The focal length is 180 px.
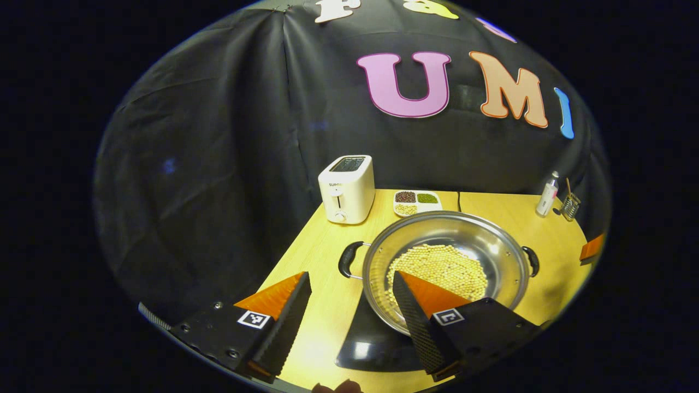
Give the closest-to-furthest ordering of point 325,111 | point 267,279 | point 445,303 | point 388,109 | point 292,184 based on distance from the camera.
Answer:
point 445,303, point 267,279, point 388,109, point 325,111, point 292,184

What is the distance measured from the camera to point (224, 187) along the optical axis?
42.3cm

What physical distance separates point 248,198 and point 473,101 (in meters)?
0.816

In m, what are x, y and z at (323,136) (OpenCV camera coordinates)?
(-0.102, -0.274, 0.616)

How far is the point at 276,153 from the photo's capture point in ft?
1.912

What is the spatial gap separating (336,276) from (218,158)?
0.479 meters

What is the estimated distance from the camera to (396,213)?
0.500m

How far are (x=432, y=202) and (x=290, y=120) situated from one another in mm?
612

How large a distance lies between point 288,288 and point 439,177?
2.083 ft

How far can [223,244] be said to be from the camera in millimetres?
422

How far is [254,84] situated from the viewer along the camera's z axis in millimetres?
411

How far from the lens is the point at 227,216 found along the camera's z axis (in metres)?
0.438

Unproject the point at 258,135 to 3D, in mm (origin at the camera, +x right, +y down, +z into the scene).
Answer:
(-313, -252, 502)

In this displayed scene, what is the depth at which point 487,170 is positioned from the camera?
483mm

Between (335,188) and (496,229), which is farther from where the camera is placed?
(335,188)

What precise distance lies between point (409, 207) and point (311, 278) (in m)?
0.365

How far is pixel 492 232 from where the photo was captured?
244mm

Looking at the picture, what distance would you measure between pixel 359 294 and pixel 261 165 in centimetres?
53.5

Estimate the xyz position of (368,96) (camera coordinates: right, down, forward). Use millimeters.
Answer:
(61, -391, 486)

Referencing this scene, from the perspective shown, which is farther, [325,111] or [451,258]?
[325,111]

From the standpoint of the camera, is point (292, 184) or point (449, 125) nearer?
point (449, 125)

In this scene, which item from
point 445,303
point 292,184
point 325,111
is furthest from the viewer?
point 292,184

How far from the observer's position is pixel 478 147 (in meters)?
0.452
